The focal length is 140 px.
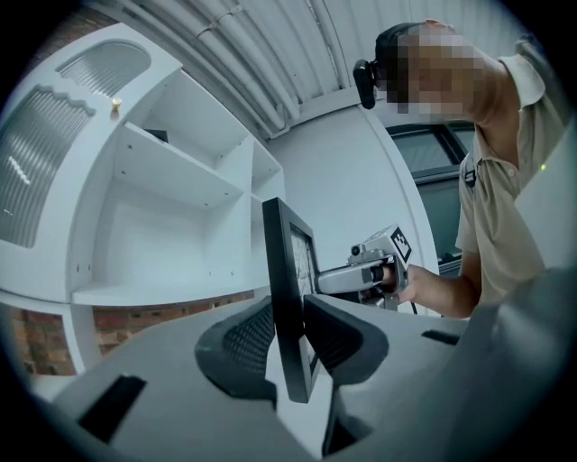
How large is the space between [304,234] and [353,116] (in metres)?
1.55

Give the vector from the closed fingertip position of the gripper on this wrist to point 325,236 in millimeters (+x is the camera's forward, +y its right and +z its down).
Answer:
(819, 234, -1)

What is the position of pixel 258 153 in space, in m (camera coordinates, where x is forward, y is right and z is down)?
(0.653, -0.167, -0.397)

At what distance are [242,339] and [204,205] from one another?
57.0cm

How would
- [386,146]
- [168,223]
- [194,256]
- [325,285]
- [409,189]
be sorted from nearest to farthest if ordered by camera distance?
[325,285] < [168,223] < [194,256] < [409,189] < [386,146]

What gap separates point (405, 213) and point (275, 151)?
1.33 metres

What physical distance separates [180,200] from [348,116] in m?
1.56

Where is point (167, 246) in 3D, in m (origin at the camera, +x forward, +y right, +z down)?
(0.384, -0.434, 0.062)

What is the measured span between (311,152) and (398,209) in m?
0.87

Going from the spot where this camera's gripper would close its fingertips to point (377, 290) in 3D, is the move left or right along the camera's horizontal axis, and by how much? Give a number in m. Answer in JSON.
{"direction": "right", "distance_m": 0.131}

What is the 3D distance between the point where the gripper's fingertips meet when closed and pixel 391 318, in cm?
7.2

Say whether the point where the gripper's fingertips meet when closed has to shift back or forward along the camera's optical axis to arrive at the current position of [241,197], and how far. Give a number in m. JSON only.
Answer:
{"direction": "forward", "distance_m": 0.351}

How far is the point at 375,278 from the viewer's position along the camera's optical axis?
0.543 feet

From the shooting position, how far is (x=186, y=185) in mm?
357

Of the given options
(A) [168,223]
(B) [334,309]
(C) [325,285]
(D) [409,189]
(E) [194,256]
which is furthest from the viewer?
(D) [409,189]

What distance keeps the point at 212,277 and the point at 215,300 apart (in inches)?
8.58

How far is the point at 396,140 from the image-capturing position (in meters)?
1.20

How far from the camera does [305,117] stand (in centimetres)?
118.4

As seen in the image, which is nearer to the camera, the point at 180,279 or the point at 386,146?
the point at 180,279

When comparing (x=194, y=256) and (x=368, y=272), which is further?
(x=194, y=256)

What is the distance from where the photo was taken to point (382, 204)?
0.81 m

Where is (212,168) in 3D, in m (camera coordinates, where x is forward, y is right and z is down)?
(0.609, -0.399, -0.313)

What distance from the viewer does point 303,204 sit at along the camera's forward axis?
105.8cm

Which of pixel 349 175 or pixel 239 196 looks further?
pixel 349 175

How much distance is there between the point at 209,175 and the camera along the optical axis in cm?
33.8

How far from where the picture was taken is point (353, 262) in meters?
0.23

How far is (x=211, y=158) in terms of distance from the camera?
604 millimetres
